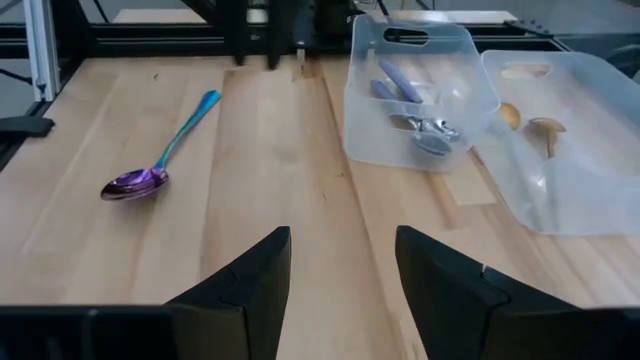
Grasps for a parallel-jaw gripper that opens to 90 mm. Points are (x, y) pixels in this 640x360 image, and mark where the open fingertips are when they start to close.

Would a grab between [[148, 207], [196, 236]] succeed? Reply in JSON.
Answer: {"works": false, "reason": "misses"}

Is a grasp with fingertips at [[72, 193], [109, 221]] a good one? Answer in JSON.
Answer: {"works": false, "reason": "slips"}

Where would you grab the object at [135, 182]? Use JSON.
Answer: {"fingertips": [[128, 167], [178, 197]]}

